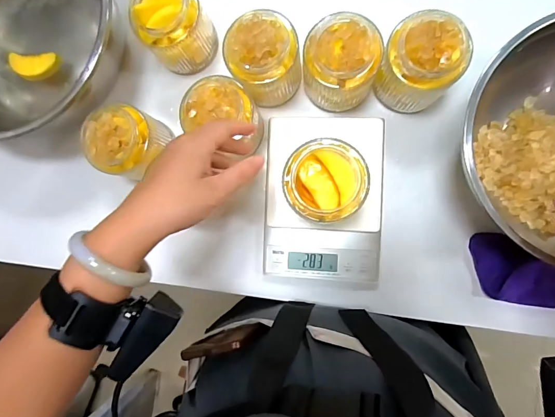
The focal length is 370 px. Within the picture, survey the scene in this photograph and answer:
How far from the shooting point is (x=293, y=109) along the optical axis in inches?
19.85

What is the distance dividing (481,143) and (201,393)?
42.7 centimetres

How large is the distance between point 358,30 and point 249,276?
0.33 metres

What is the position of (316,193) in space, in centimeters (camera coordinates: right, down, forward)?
(3.9, -1.5, 37.6)

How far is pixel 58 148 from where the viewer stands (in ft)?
1.81

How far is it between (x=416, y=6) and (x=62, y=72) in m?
0.53

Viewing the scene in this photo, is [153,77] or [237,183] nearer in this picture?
[237,183]

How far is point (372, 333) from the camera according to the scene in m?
0.38

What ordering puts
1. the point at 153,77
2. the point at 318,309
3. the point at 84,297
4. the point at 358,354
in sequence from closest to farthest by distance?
the point at 84,297
the point at 358,354
the point at 318,309
the point at 153,77

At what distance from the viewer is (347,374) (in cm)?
32.3

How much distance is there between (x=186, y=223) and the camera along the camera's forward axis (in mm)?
287

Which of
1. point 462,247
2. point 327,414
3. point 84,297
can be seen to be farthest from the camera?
point 462,247

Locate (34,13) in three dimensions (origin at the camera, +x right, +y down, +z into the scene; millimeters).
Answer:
(-359, -288, 523)

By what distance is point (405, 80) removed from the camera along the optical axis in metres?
0.41

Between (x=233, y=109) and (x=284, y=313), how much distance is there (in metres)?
0.23

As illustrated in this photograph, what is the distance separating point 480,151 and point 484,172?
2.6 cm

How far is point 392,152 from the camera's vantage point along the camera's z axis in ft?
1.64

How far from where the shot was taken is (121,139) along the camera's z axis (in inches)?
16.34

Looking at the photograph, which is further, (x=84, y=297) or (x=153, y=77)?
(x=153, y=77)

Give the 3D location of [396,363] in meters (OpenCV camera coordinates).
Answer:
(0.104, 0.135, 0.332)

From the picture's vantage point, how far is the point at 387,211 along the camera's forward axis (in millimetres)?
504

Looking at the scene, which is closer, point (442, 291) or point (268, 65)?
point (268, 65)

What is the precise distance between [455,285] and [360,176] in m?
0.23
